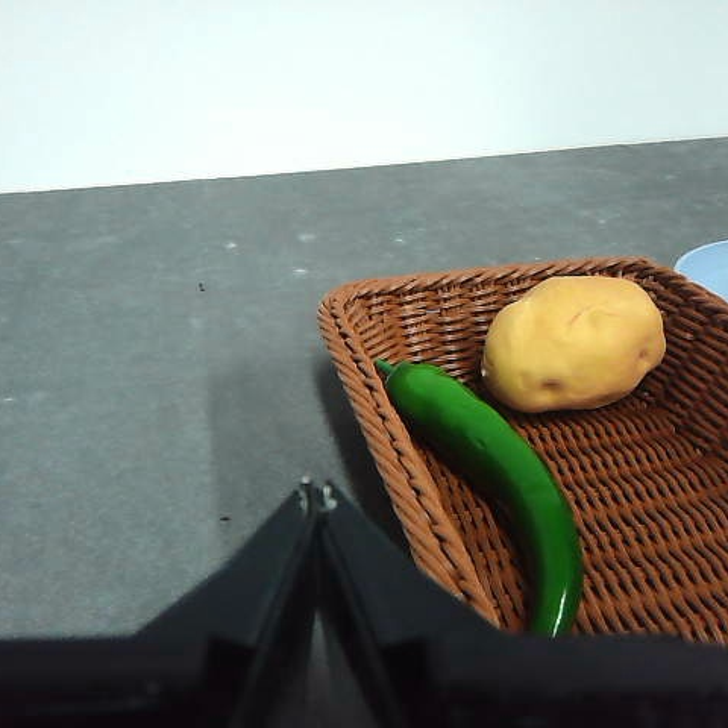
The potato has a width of 3 inches.
